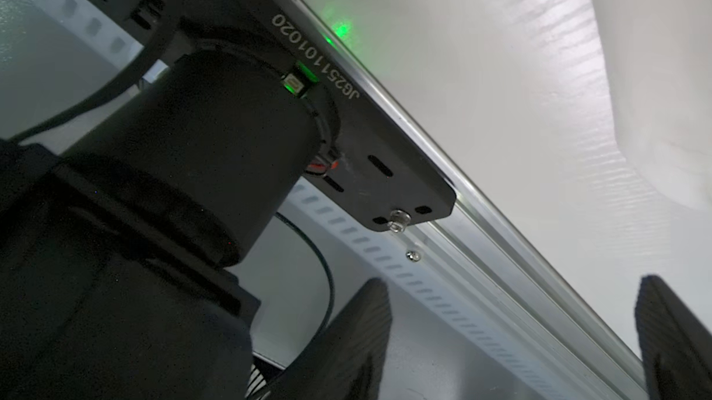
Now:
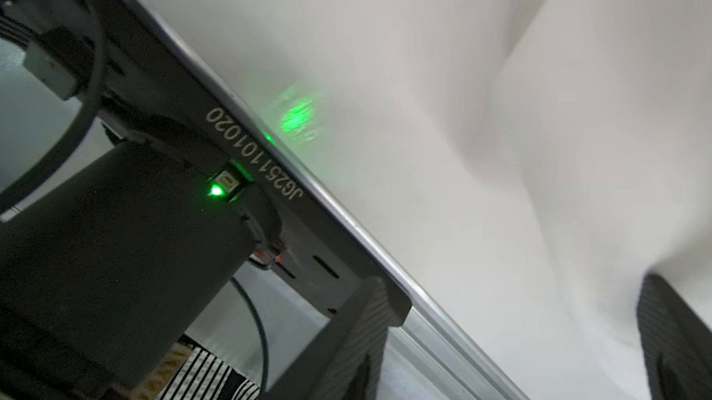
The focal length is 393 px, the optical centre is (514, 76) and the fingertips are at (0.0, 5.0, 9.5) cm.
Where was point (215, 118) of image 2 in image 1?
[279, 23]
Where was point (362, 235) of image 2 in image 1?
[413, 131]
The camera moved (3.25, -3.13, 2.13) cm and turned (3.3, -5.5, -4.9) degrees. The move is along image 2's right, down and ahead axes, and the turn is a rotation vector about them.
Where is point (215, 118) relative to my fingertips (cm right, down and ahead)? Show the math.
In image 1: (279, 23)
Lens distortion: small
Without the rotation = (279, 23) rotated by (-3.3, 5.5, 4.9) degrees = (333, 31)
Parallax in x = 333 - 215 = 118 px
Pixels from centre = 333 - 514 = -181 px
Depth = (focal length * move right - pixels from centre * move ahead) / parallax = (393 * 3.25 - (-181) * 2.13) / 118 = (1277.25 - (-385.53)) / 118 = 1662.78 / 118 = 14.1 cm
Right of the camera = (x - centre x) * depth / focal length = (215 - 514) * 14.1 / 393 = -10.7 cm
Down from the camera = (y - centre y) * depth / focal length = (118 - 76) * 14.1 / 393 = 1.5 cm
From the fingertips = (right, down, depth) - fingertips = (-10.7, 1.5, 14.1) - (0.0, 5.0, 9.5) = (-10.7, -3.5, 4.6) cm
Between the fingers? no
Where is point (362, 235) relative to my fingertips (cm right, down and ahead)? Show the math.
In image 1: (413, 131)
Lens distortion: small
Without the rotation = (413, 131) rotated by (-3.3, 5.5, 4.9) degrees = (446, 146)
Parallax in y = 146 - 235 = -89 px
Pixels from centre = 146 - 76 = 70 px
Depth = (focal length * move down - pixels from centre * move ahead) / parallax = (393 * (-3.13) - 70 * 2.13) / (-89) = (-1230.09 - 149.1) / (-89) = -1379.19 / (-89) = 15.5 cm
Right of the camera ≈ -6.0 cm
Down from the camera ≈ 5.9 cm
From the fingertips = (right, down, depth) - fingertips = (-6.0, 5.9, 15.5) - (0.0, 5.0, 9.5) = (-6.0, 0.9, 6.0) cm
Between the fingers? no
